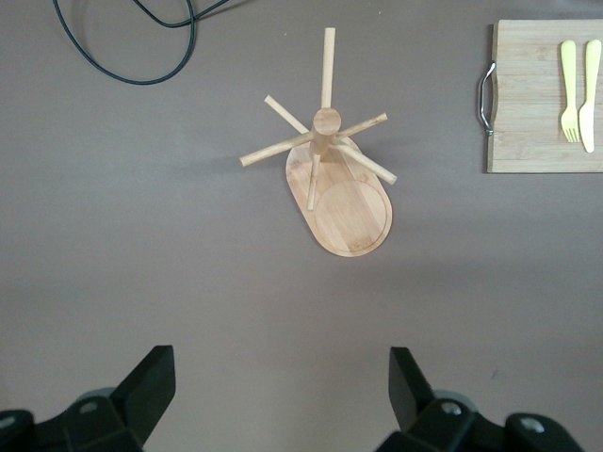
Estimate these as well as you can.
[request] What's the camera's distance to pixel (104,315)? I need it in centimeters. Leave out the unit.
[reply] 63.0
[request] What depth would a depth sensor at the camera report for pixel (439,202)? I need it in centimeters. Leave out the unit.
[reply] 61.8
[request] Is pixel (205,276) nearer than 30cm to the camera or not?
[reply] no
